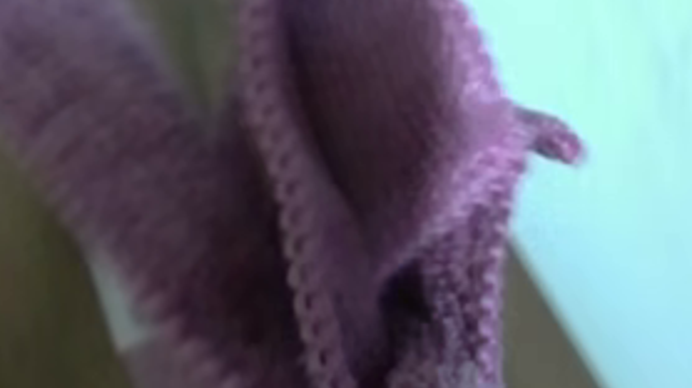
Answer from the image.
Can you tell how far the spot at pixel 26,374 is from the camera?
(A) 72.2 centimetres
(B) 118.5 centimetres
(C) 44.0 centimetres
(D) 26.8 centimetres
(D)

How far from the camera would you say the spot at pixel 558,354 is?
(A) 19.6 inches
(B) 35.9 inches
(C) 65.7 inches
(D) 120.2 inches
(A)

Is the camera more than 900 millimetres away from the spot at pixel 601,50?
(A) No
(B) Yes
(A)

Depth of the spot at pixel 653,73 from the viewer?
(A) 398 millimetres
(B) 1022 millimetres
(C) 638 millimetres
(A)

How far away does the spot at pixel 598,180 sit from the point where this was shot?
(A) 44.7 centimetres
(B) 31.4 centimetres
(A)

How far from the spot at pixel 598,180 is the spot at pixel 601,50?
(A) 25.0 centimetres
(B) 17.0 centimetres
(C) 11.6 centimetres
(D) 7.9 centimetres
(D)

